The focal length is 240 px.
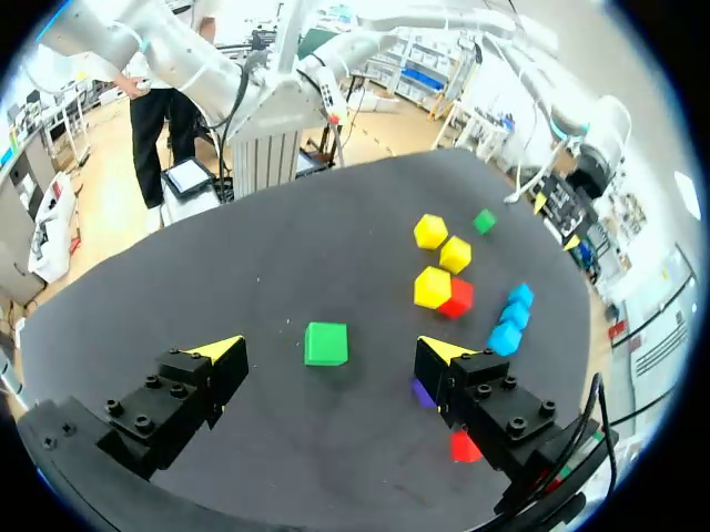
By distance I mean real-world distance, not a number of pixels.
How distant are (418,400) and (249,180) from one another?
64.2 centimetres

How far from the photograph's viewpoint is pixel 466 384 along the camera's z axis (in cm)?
6.5

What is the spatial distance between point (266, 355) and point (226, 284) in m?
0.078

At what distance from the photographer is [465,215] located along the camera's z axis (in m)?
0.376

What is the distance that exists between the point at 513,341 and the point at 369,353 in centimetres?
18.0

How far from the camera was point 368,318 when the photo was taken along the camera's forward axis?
0.722 ft

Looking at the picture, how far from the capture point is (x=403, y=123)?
2811mm

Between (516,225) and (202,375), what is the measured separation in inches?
23.40

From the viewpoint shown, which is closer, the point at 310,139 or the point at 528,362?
the point at 528,362

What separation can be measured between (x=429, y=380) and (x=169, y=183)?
1.113 metres

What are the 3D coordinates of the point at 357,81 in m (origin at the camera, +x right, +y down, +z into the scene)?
(0.116, -1.194, 1.249)

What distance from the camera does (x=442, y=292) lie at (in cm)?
22.4

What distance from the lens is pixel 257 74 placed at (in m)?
0.387

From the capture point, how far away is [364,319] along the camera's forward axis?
0.218m

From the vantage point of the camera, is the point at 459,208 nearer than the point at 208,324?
No

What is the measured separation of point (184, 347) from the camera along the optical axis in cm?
15.9

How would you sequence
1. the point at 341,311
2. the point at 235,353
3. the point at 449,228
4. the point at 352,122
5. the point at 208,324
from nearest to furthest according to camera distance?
the point at 235,353 → the point at 208,324 → the point at 341,311 → the point at 449,228 → the point at 352,122

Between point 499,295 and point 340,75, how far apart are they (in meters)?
0.656

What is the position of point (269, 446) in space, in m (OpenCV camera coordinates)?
(-0.055, 0.146, 0.132)

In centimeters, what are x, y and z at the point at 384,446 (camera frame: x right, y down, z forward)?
(3.7, 16.0, 14.9)

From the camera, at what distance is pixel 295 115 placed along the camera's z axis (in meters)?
0.508

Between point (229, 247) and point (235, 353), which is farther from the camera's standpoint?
point (229, 247)

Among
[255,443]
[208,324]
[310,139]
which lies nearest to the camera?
[255,443]
